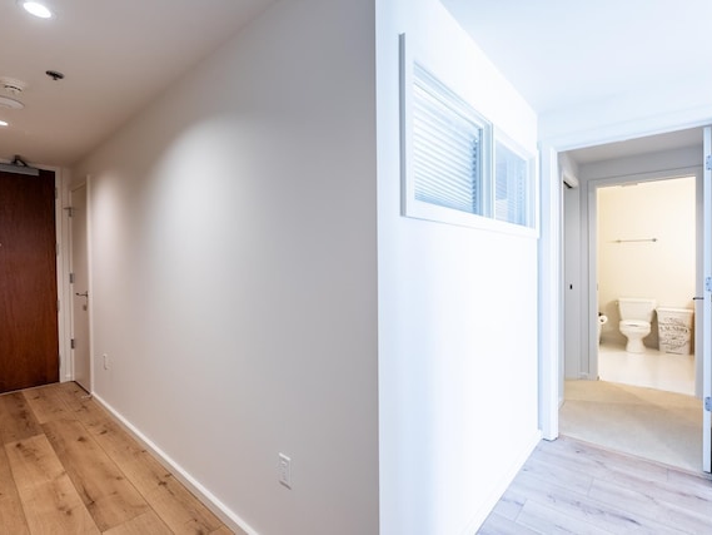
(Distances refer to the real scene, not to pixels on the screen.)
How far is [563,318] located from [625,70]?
2.64m

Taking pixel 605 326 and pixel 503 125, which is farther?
pixel 605 326

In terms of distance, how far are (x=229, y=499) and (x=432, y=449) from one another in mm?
1077

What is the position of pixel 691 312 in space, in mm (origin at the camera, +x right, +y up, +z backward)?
(4490, -601, -4912)

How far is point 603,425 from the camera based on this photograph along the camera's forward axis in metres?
2.83

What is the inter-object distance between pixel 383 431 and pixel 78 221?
160 inches

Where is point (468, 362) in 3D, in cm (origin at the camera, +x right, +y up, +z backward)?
(52, -44, -172)

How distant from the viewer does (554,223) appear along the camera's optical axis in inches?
103

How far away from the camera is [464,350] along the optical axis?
169 centimetres

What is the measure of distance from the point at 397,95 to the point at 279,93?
53 centimetres

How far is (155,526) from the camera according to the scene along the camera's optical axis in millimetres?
1829

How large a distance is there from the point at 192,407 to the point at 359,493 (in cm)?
126

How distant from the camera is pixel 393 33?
1.25 metres

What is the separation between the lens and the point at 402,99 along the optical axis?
4.18 ft

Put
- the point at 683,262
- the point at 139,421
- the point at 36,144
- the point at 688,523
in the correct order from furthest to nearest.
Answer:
the point at 683,262 > the point at 36,144 > the point at 139,421 > the point at 688,523

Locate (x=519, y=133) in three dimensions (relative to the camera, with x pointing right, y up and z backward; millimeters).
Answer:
(1022, 834, -2312)

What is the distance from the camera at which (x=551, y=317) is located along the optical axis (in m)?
2.59

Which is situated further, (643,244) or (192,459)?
(643,244)

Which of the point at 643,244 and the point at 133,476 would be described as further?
the point at 643,244

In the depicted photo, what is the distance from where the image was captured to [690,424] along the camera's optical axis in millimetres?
2819

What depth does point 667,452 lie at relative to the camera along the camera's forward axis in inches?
94.5

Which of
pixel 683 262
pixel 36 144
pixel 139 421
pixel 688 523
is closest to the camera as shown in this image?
pixel 688 523

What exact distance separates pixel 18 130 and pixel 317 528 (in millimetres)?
3513
